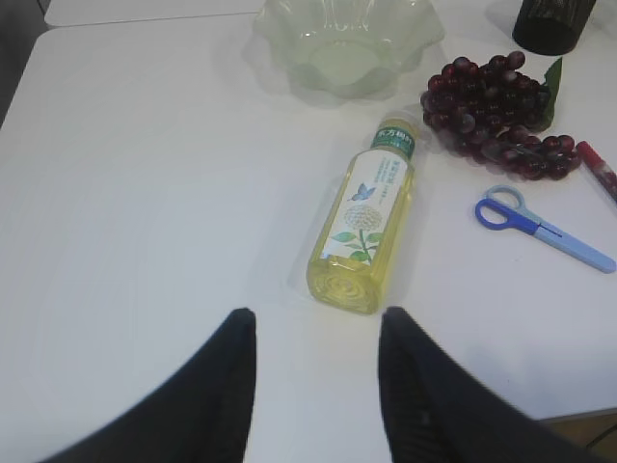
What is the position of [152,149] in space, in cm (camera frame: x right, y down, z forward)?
(-16.7, -7.0, 51.1)

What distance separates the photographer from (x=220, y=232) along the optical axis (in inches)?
17.40

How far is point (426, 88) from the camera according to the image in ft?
1.872

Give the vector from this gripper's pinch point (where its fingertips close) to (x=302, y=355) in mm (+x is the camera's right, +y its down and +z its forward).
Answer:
(-7, 77, 249)

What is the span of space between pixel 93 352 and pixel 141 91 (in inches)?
12.85

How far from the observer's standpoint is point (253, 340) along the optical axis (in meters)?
0.109

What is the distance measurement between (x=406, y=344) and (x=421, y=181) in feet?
1.304

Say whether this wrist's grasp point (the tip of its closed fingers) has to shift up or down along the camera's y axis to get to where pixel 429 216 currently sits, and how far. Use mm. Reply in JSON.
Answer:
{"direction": "up", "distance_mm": 31}

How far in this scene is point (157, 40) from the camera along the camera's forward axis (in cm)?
63.8

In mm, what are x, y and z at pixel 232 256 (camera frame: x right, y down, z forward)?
(-68, 36, 425)

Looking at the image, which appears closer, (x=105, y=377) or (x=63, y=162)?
(x=105, y=377)

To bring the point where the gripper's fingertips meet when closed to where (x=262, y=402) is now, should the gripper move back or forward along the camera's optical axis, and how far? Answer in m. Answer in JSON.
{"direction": "forward", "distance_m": 0.228}

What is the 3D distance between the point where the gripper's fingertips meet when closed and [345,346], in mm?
264

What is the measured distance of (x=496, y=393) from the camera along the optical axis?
351 millimetres

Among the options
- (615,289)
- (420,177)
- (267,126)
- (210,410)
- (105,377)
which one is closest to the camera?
(210,410)

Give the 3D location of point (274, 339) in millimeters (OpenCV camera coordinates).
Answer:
(-28, 98, 377)

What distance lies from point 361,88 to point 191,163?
21.5 cm

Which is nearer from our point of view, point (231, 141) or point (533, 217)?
point (533, 217)

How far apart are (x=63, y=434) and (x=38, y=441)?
17 mm

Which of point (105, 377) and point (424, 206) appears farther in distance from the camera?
point (424, 206)

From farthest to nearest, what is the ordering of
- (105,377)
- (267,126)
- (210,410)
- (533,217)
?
1. (267,126)
2. (533,217)
3. (105,377)
4. (210,410)

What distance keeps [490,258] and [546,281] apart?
0.047m

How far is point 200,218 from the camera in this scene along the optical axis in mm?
452

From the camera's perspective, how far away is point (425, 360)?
3.61 inches

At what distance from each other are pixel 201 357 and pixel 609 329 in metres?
0.394

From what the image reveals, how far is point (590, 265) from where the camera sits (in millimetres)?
416

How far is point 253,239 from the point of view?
1.431 ft
